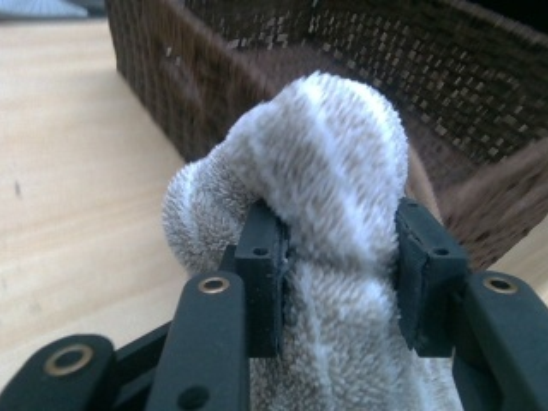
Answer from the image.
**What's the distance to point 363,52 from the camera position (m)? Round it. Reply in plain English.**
The distance between the lens and point 363,52 is 0.44 metres.

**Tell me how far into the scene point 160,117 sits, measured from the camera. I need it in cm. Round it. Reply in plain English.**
Measured from the camera, point 160,117 is 32 centimetres away.

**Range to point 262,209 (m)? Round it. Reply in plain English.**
The camera sees point 262,209 at a depth of 0.10 metres.

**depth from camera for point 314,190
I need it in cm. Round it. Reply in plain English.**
Point 314,190 appears at a camera distance of 9 centimetres.

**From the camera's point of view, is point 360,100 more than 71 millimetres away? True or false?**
true

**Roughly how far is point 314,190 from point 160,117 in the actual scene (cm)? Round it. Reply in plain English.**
A straight line from point 314,190 to point 160,117 would be 27 centimetres long.

